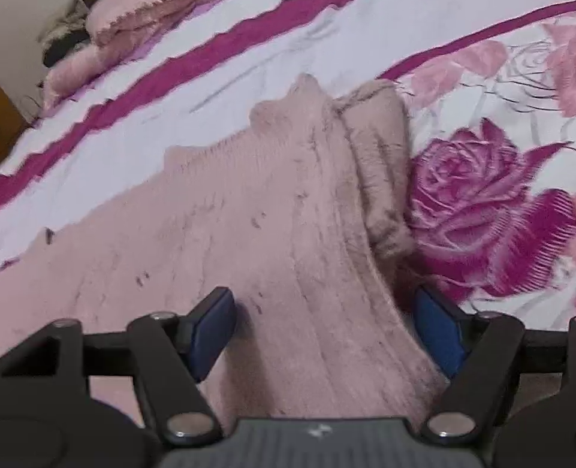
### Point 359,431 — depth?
Point 359,431 lies at roughly 2.3 in from the camera.

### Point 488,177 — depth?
Point 488,177 lies at roughly 6.7 in from the camera.

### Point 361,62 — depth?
Point 361,62 lies at roughly 11.8 in from the camera.

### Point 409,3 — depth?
Point 409,3 lies at roughly 13.1 in from the camera.

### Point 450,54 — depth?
Point 450,54 lies at roughly 9.5 in from the camera.

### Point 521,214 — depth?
Point 521,214 lies at roughly 5.9 in from the camera.

